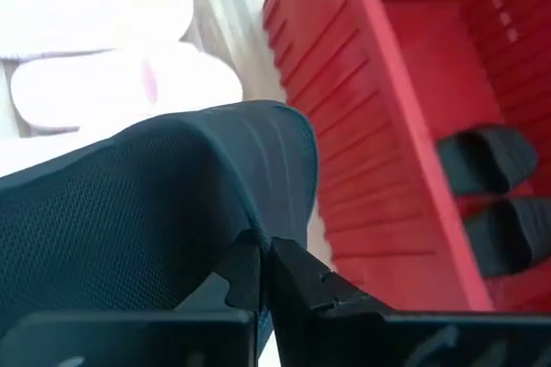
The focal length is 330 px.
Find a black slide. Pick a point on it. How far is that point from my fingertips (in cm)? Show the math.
Where the fingertips would meet: pixel (261, 242), depth ≈ 10.9 cm
Black slide: pixel (488, 154), depth ≈ 47.4 cm
Ahead = object depth − fingertip depth = 47.4 − 10.9 = 36.5 cm
Right of the fingertips ≈ 36.5 cm
Down from the fingertips ≈ -6.4 cm
Distance = √(ahead² + right² + down²) = √(36.5² + 36.5² + (-6.4)²) = 52.0 cm
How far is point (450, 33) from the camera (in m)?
0.589
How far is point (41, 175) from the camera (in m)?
0.114
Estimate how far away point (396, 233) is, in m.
0.310
